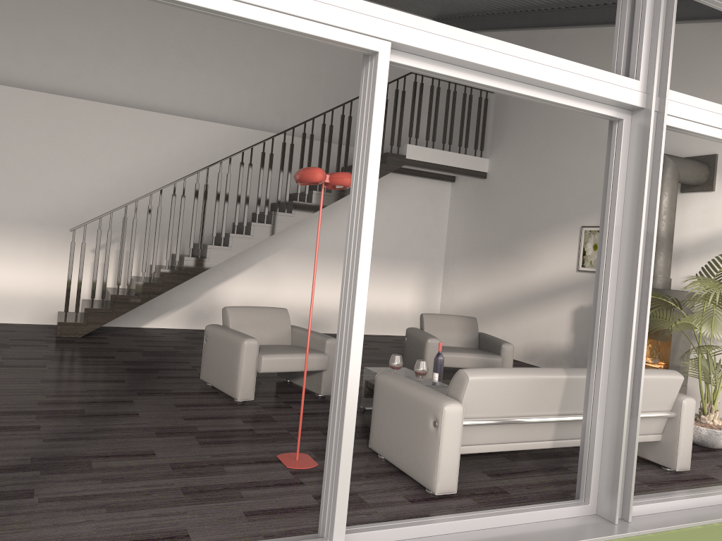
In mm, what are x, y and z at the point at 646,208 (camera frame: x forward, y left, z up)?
(3366, -1540, 202)

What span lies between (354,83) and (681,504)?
890 centimetres

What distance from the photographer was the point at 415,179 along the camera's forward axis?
34.5 ft

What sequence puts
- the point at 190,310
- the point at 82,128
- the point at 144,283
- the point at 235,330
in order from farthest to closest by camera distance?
the point at 190,310 > the point at 82,128 > the point at 144,283 > the point at 235,330

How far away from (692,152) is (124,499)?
6378 millimetres

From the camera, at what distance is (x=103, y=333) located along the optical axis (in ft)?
25.9

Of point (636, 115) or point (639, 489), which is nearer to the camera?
point (636, 115)

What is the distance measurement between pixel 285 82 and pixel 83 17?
316cm

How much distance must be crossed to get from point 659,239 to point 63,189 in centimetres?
721

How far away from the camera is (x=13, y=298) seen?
800 centimetres

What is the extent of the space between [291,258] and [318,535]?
7.01 m

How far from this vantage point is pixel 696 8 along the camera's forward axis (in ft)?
22.3

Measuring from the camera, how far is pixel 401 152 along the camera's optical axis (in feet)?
30.9

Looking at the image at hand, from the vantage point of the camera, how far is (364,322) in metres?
2.65

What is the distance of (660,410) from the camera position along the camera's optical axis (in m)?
4.27

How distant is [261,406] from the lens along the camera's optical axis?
504 centimetres

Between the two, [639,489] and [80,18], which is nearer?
[639,489]

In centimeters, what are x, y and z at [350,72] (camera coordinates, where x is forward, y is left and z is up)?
(1104, 18, 307)

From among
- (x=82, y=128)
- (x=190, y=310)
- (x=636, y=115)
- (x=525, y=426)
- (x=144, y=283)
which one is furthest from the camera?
(x=190, y=310)

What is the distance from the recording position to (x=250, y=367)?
16.6ft

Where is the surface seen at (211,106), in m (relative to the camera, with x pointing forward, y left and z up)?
(10.00, 2.40, 2.25)

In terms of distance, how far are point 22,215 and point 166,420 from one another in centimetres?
494

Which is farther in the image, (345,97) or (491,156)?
(345,97)
